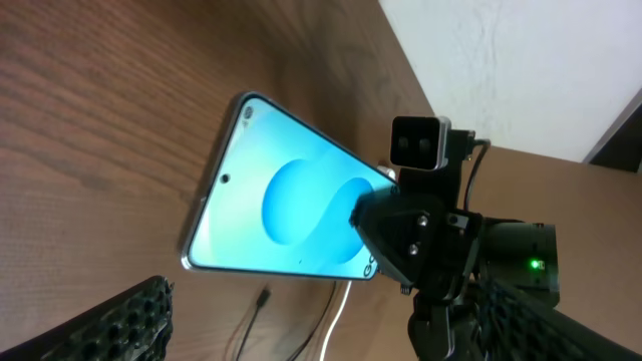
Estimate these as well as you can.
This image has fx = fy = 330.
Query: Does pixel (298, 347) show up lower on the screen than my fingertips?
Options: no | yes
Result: yes
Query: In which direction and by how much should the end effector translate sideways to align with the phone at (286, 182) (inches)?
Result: 0.6 in left
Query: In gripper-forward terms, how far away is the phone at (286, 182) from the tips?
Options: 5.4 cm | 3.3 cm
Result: 5.4 cm
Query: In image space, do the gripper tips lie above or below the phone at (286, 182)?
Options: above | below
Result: below
